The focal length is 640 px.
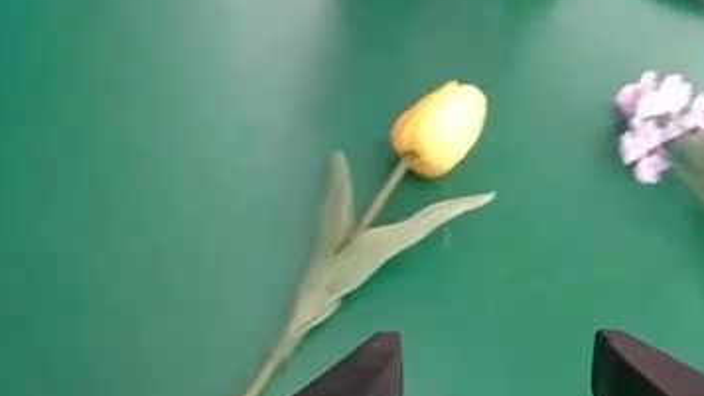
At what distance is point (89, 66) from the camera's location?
31.7 cm

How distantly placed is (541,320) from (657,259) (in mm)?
80

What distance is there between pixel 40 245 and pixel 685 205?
303mm

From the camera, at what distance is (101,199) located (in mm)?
268

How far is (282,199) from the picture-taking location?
28.3 centimetres

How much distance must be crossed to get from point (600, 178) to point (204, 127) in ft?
0.655

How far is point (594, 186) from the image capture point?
1.057 ft

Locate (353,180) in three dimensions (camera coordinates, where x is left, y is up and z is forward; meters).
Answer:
(-0.002, 0.008, 0.297)

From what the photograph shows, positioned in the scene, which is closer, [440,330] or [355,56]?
[440,330]

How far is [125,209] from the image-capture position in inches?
10.48

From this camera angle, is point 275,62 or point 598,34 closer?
point 275,62

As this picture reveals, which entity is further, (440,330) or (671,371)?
(440,330)

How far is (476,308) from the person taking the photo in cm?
26.0

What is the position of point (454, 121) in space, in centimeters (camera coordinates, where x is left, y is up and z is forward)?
(-4.7, 3.4, 28.7)

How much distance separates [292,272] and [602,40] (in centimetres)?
28.2

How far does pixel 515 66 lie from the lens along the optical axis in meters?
0.380

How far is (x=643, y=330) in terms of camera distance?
0.266 meters

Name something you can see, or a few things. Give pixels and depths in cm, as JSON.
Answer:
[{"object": "yellow tulip", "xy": [436, 129], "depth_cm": 28.3}]
